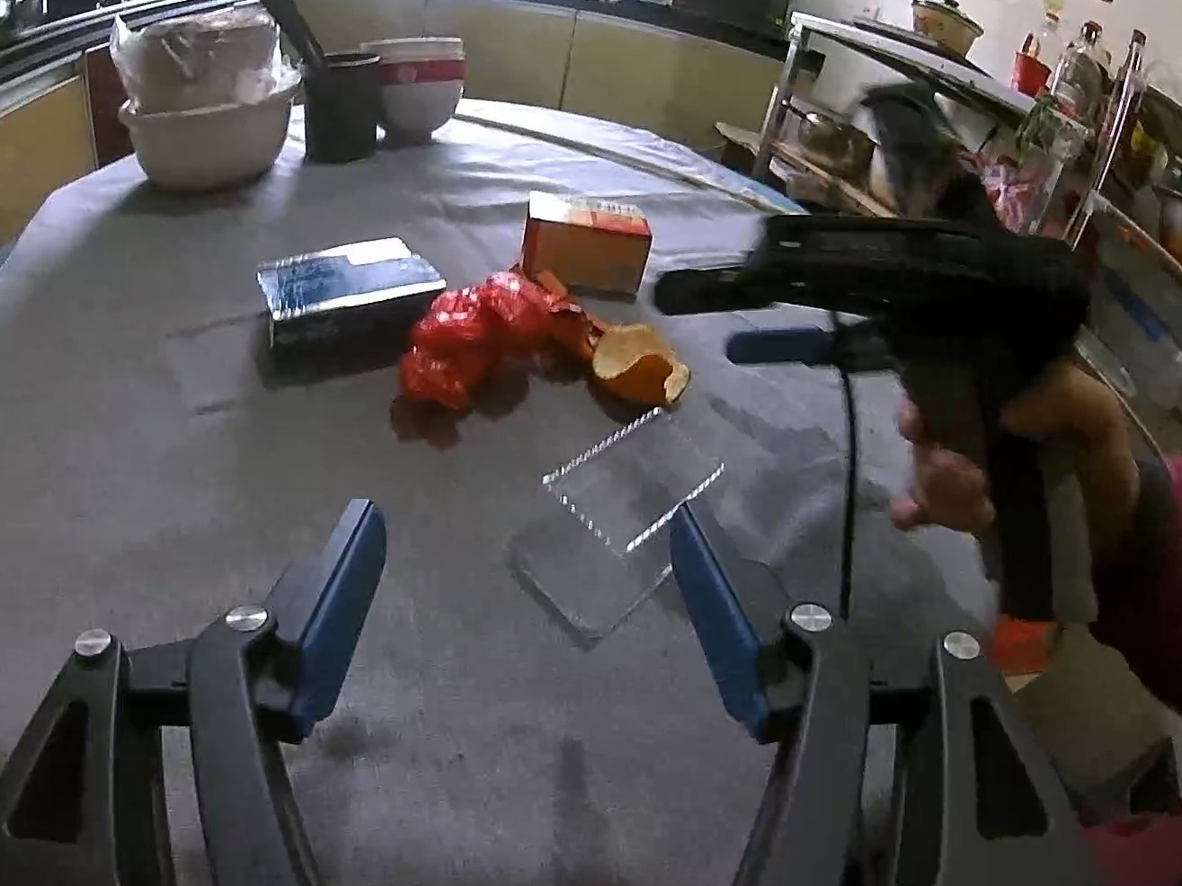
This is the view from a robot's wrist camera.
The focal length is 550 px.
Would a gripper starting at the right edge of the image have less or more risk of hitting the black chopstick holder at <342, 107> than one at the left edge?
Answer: Less
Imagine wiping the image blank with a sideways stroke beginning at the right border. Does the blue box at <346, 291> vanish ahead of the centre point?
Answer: No
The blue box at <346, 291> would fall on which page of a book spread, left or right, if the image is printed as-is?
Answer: Left
